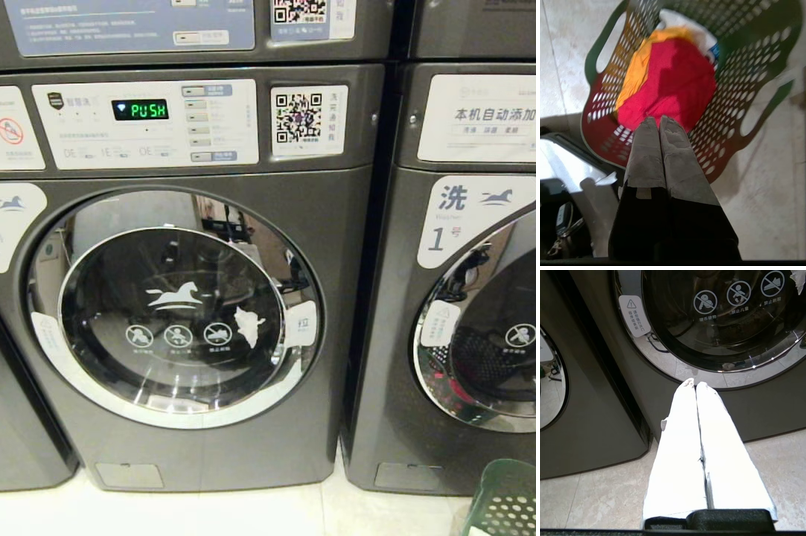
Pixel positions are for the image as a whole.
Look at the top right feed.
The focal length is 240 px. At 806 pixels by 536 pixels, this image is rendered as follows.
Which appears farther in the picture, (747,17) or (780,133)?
(780,133)

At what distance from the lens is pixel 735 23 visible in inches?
21.72

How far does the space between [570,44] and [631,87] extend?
0.887ft

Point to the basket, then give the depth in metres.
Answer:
(734, 92), 0.524 metres

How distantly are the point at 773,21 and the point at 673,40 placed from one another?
0.756 feet

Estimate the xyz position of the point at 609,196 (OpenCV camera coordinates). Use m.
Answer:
(-0.137, 0.138, 0.503)

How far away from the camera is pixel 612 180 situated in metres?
0.496

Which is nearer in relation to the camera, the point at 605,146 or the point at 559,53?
the point at 605,146

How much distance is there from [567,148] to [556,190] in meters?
0.105

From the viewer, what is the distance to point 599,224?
20.24 inches

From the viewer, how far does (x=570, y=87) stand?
2.311ft

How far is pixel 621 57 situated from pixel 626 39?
4.2 centimetres

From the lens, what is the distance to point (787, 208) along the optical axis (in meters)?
0.828

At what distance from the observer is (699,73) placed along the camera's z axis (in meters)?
0.620

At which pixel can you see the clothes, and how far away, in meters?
(670, 81), 0.593 meters

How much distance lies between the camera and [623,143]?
54.3 cm

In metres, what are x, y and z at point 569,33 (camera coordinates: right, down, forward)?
(-0.312, -0.299, 0.678)

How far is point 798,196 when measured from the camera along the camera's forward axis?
82.6cm
